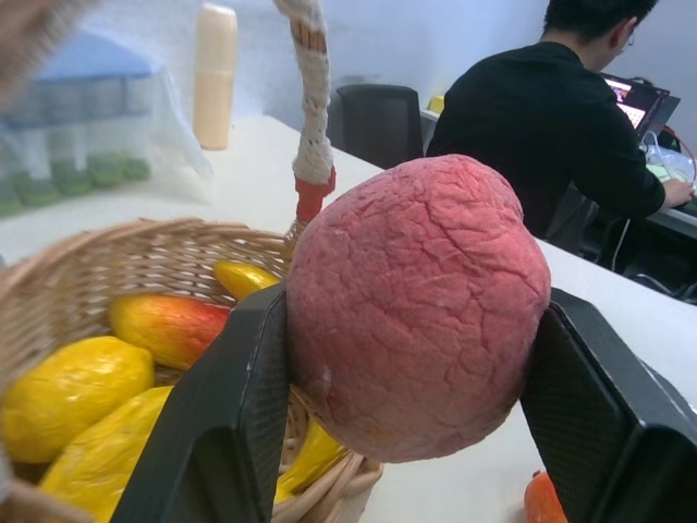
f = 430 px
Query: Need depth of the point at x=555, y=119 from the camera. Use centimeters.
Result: It's 85.5 cm away.
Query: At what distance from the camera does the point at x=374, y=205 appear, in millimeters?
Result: I'd estimate 82 mm.
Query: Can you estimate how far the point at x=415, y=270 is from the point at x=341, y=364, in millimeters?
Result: About 22 mm, straight-line.
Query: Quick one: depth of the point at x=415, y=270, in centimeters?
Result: Close to 7.6 cm.
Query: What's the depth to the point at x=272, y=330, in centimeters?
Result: Roughly 7.8 cm.
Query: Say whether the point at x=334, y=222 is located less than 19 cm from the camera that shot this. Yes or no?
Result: yes
